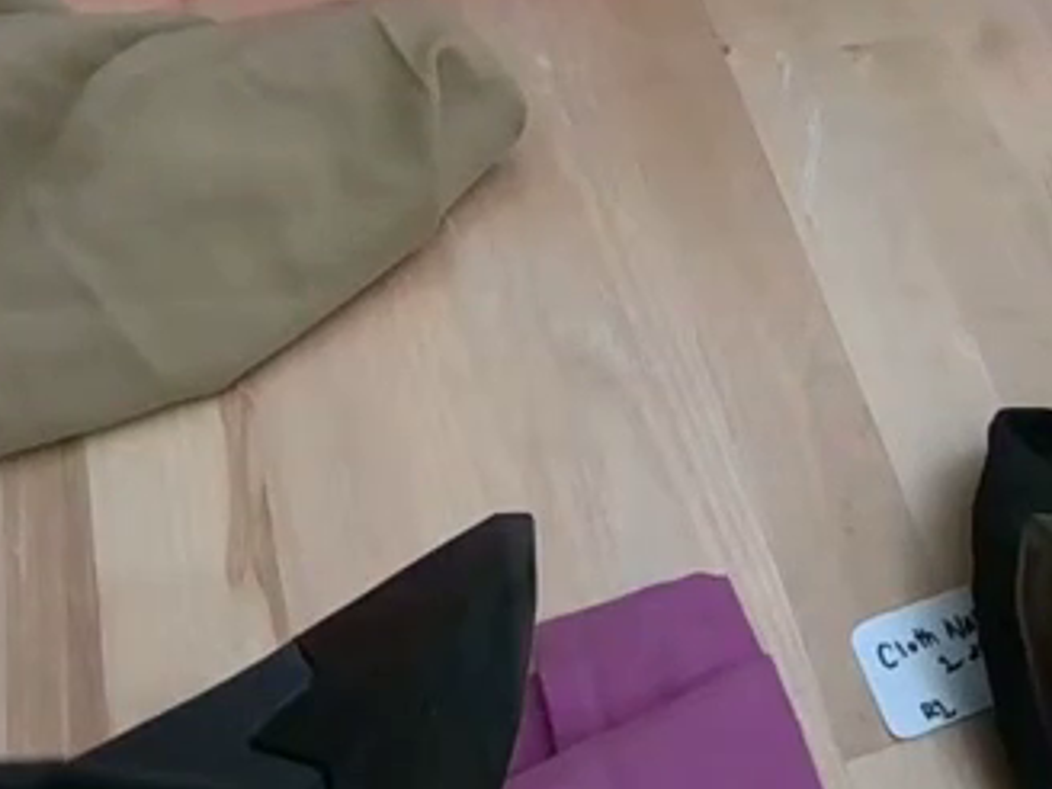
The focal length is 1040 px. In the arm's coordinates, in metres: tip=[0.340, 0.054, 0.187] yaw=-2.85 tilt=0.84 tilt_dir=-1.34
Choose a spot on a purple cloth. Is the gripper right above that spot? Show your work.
Purple cloth: pixel (659, 787)
Spot straight below the gripper: (677, 758)
Error right in the picture ≈ -0.004 m
Error up in the picture ≈ -0.007 m
Picture right, in the arm's axes = (cos(yaw), sin(yaw)) = (cos(-2.85), sin(-2.85)) = (-0.958, -0.287)
Picture up, in the arm's axes = (-sin(yaw), cos(yaw)) = (0.287, -0.958)
Move = error right × picture right + error up × picture up = -0.004 × (-0.958, -0.287) + (-0.007) × (0.287, -0.958) = (0.002, 0.008) m
Target = tip + move = (0.340, 0.054) + (0.002, 0.008) = (0.342, 0.062) m
Distance to move = √(0.002² + 0.008²) = 0.008 m
Lined up (within 0.02 m)? 0.008 < 0.02, so yes
